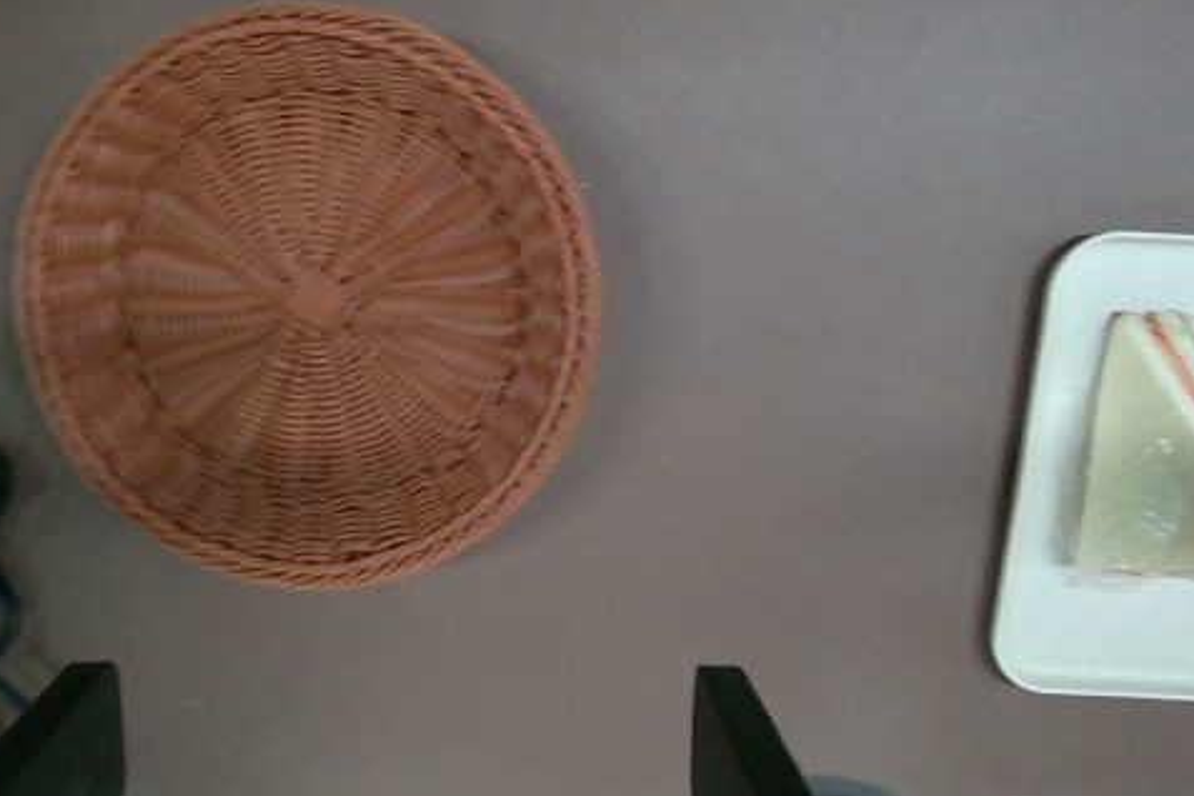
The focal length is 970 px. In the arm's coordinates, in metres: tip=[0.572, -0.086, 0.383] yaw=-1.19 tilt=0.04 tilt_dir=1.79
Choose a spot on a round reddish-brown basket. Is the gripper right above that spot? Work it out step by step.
Round reddish-brown basket: pixel (309, 291)
Where the gripper would land: (490, 357)
Error right in the picture ≈ -0.097 m
Error up in the picture ≈ 0.037 m
Picture right, in the arm's axes = (cos(yaw), sin(yaw)) = (cos(-1.19), sin(-1.19)) = (0.372, -0.928)
Picture up, in the arm's axes = (-sin(yaw), cos(yaw)) = (0.928, 0.372)
Move = error right × picture right + error up × picture up = -0.097 × (0.372, -0.928) + 0.037 × (0.928, 0.372) = (-0.002, 0.104) m
Goal = tip + move = (0.572, -0.086) + (-0.002, 0.104) = (0.570, 0.018) m
Distance to move = √((-0.002)² + 0.104²) = 0.104 m
Lined up (within 0.02 m)? 0.104 ≥ 0.02, so no
